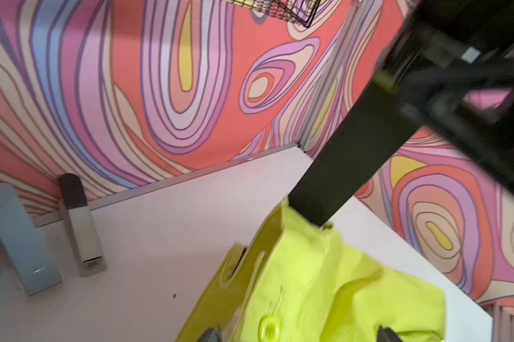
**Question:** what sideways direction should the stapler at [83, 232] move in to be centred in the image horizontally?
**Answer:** right

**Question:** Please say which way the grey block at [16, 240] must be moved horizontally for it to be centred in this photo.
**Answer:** right

